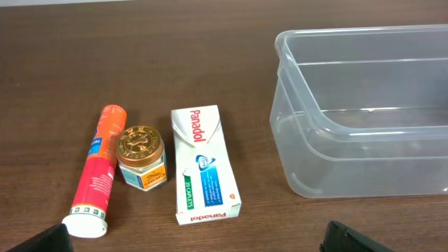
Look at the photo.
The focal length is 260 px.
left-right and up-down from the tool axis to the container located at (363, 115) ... Right by 7.7 inches, down by 1.3 inches
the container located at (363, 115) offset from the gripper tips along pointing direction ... 8.8 inches
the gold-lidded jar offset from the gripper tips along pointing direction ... 5.0 inches
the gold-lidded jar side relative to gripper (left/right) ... Left
